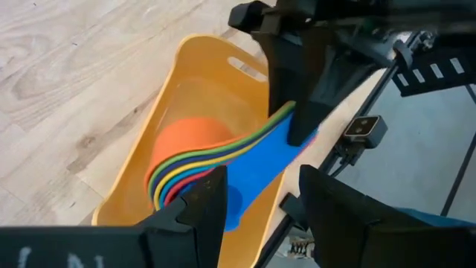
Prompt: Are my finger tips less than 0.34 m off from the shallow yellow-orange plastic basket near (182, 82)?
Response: Yes

